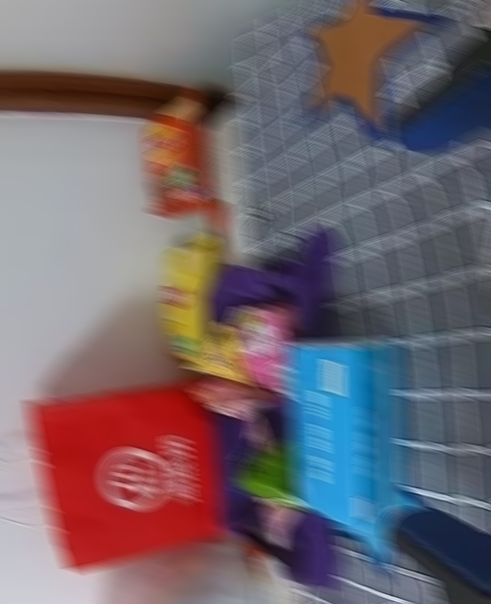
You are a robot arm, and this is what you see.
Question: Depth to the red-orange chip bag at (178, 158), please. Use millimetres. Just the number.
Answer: 645

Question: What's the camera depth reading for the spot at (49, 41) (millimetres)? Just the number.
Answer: 510

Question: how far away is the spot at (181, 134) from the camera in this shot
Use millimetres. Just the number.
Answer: 641

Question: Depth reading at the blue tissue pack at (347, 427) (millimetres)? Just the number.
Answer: 326

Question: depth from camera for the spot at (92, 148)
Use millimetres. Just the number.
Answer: 676

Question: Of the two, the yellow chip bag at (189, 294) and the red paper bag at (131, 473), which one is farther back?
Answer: yellow chip bag

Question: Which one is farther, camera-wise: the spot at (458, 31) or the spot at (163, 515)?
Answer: spot at (163, 515)

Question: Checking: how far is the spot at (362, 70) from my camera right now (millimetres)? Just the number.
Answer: 353

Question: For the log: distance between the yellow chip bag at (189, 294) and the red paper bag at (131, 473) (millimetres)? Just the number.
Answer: 260

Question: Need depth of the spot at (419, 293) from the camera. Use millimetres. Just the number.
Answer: 327

